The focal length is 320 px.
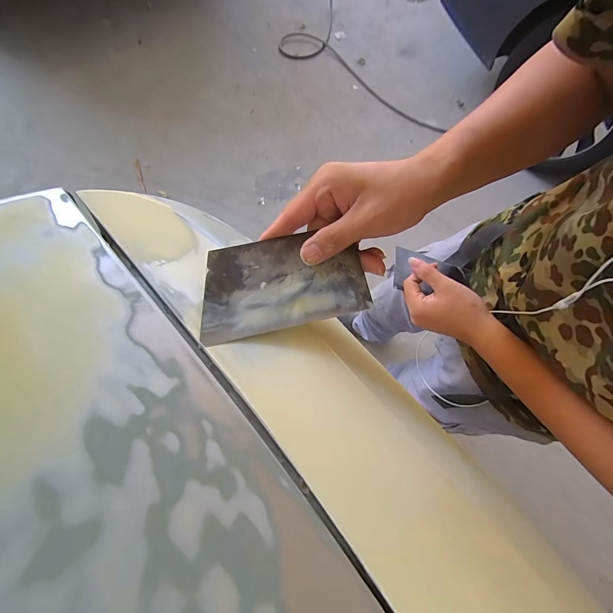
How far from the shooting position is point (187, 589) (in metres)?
0.180

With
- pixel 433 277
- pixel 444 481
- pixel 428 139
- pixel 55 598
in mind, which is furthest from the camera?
pixel 428 139

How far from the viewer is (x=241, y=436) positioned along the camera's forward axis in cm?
21.3

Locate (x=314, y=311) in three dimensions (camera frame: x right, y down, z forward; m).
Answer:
(0.006, 0.004, 0.252)

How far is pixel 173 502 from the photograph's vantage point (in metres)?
0.196

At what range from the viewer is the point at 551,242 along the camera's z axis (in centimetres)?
29.9

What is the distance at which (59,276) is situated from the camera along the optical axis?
0.812 feet

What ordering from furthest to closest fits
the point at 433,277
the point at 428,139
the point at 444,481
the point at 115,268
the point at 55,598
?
the point at 428,139 > the point at 433,277 > the point at 115,268 > the point at 444,481 > the point at 55,598

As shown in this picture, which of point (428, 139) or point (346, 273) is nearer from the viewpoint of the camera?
point (346, 273)

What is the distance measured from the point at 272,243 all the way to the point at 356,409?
14.5 centimetres

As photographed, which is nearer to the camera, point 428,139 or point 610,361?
point 610,361

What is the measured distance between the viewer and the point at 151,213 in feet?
0.943

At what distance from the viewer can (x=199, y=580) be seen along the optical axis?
18.2 cm

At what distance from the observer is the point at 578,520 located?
1.187 meters

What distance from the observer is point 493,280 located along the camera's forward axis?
45.0cm

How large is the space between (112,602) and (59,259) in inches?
9.10

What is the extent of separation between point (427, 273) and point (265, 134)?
1434mm

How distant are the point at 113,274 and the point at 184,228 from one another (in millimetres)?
70

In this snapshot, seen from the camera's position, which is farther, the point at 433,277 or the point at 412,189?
the point at 433,277

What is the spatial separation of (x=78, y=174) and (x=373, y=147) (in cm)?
140.4

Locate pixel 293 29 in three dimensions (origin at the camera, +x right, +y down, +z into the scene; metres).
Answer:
(-0.073, -1.564, 1.817)

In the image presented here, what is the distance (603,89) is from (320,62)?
6.066ft

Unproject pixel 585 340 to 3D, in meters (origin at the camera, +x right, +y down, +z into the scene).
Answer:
(0.257, 0.031, 0.296)
